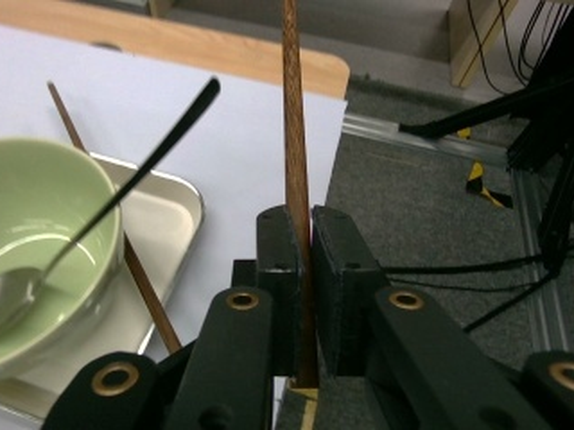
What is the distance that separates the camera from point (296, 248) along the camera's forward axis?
0.279 ft

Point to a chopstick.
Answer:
[296, 153]

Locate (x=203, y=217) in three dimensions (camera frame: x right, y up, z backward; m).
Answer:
(-0.051, -0.002, -0.235)

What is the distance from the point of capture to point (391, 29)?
1606 mm

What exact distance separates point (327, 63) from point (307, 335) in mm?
371

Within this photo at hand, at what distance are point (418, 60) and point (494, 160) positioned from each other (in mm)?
527

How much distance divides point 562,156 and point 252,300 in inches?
56.62

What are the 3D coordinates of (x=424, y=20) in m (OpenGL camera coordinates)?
(0.579, 0.826, -1.675)

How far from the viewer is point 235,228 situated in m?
0.254

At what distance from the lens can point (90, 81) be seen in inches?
12.73

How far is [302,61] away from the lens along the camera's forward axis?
403 mm

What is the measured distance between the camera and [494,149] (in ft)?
4.078

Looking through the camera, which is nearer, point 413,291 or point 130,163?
point 413,291

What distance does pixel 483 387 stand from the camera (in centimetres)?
5.1

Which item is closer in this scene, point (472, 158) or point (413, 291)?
point (413, 291)

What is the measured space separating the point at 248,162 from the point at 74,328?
0.168 meters

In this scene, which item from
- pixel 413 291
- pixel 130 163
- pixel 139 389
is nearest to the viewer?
pixel 139 389

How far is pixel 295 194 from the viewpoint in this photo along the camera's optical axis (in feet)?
0.359
